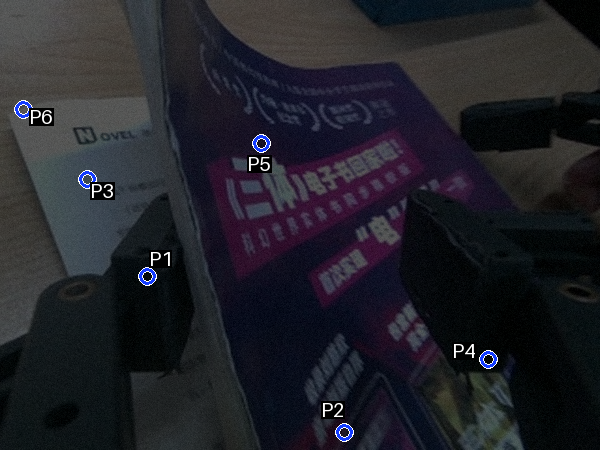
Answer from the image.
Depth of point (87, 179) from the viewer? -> approx. 121 mm
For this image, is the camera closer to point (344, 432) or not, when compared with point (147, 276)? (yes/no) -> no
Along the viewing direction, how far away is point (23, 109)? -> approx. 122 mm
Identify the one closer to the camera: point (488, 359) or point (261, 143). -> point (488, 359)
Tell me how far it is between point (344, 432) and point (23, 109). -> approx. 134 mm
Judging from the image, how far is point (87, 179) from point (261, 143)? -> approx. 57 mm
